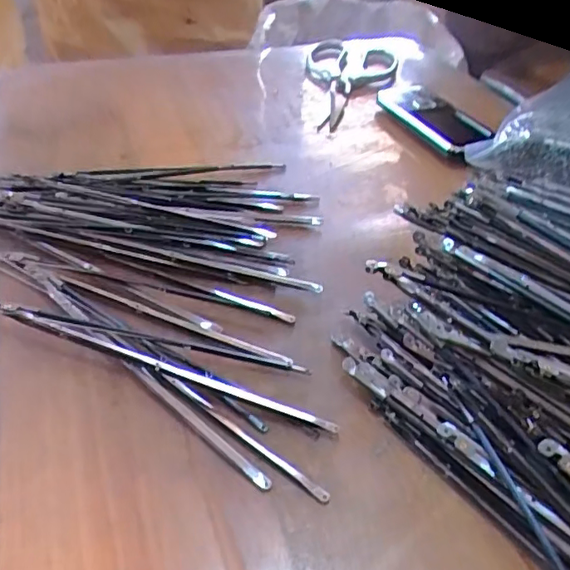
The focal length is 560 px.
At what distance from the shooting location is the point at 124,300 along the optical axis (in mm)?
319

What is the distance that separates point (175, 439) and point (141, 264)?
0.123 metres

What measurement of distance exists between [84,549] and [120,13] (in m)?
0.945

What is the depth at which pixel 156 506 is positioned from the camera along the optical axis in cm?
23.4

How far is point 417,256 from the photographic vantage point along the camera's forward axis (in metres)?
0.329

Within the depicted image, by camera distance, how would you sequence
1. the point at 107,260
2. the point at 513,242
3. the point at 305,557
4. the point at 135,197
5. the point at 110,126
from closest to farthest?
the point at 305,557 → the point at 513,242 → the point at 107,260 → the point at 135,197 → the point at 110,126

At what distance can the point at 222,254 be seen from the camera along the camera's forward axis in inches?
13.93

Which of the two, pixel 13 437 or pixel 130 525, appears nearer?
pixel 130 525

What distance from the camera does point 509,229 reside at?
0.292m

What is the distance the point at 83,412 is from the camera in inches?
10.50

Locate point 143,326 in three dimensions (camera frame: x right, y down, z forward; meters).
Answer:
(-0.076, 0.023, 0.302)

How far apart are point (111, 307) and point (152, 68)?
1.280ft

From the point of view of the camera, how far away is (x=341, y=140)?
0.497 metres

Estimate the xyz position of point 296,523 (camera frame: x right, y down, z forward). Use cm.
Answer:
(0.5, 9.7, 22.9)

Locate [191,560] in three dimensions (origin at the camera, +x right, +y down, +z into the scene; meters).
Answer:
(-0.036, 0.106, 0.217)

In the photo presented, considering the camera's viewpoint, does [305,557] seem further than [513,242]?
No

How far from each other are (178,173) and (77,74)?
253 mm

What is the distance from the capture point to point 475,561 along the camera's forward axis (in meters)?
0.221

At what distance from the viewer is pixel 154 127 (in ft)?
1.698

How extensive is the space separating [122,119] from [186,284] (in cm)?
25.2

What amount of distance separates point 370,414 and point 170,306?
0.416 ft

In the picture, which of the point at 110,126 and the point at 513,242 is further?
the point at 110,126

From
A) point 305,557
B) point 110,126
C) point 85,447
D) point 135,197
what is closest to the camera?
point 305,557
